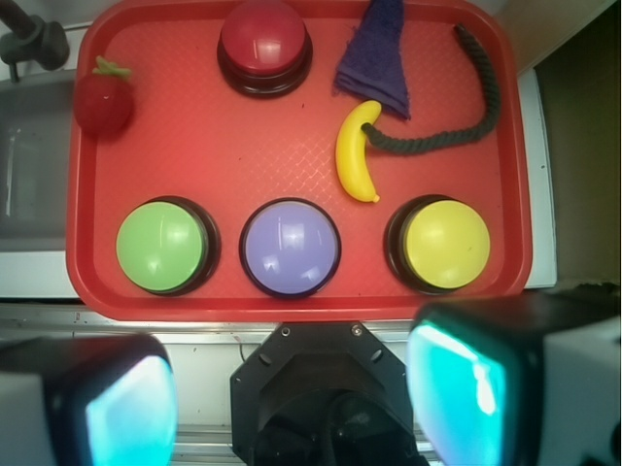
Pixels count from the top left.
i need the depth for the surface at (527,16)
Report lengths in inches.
10.3 in.
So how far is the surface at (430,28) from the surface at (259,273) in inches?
11.4 in.
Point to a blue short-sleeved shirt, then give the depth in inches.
Blue short-sleeved shirt not visible.
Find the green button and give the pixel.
(160,246)
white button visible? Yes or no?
No.
